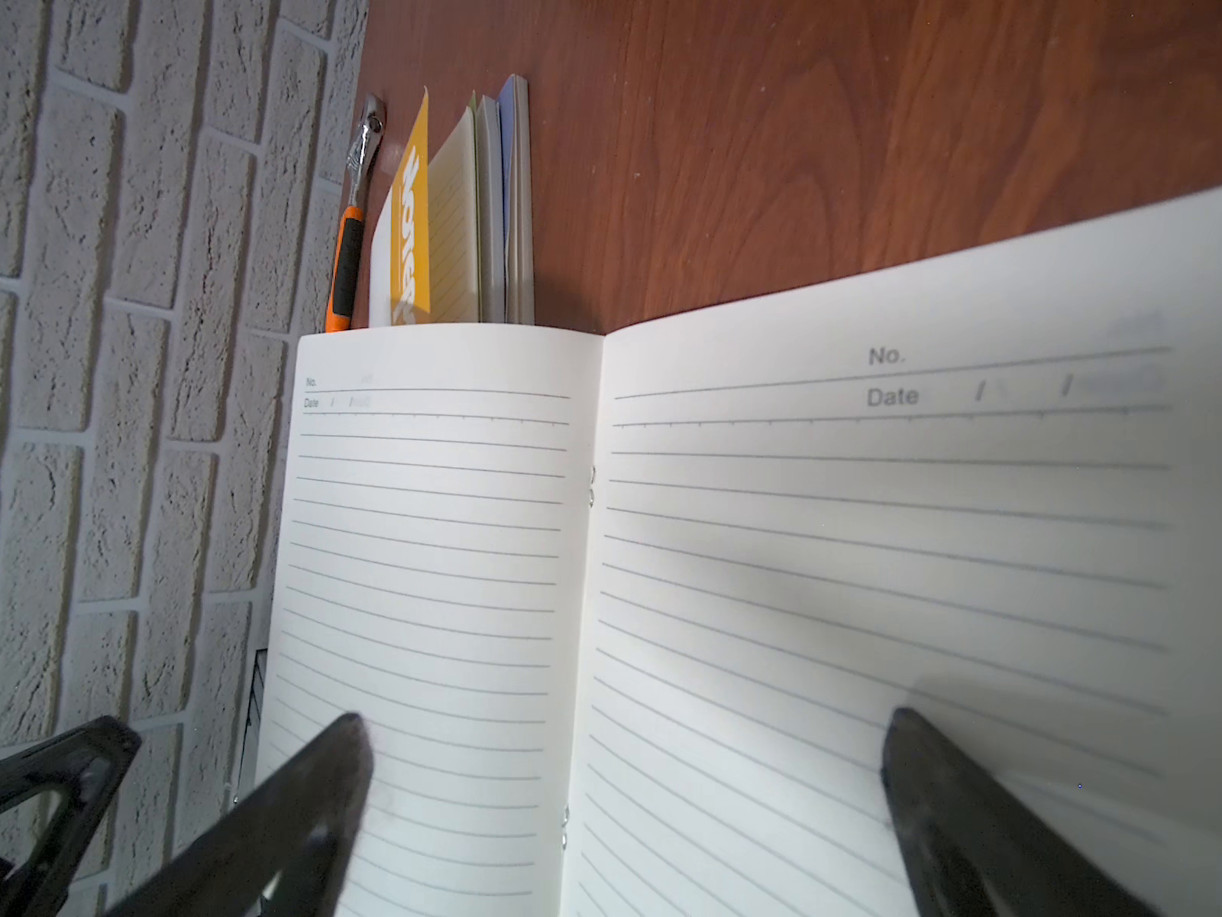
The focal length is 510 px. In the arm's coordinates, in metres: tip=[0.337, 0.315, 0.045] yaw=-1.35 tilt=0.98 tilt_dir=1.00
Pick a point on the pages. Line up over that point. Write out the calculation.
Pages: at (715, 555)
Going straight down, the gripper lands at: (744, 704)
Offset right in the picture ≈ -0.007 m
Offset up in the picture ≈ 0.031 m
Picture right, in the arm's axes = (cos(yaw), sin(yaw)) = (cos(-1.35), sin(-1.35)) = (0.219, -0.976)
Picture up, in the arm's axes = (-sin(yaw), cos(yaw)) = (0.976, 0.219)
Move = offset right · picture right + offset up · picture up = -0.007 · (0.219, -0.976) + 0.031 · (0.976, 0.219) = (0.029, 0.014) m
Target = tip + move = (0.337, 0.315) + (0.029, 0.014) = (0.366, 0.329) m
Length of the move = √(0.029² + 0.014²) = 0.032 m
Lined up before moving (within 0.02 m)? 0.032 ≥ 0.02, so no
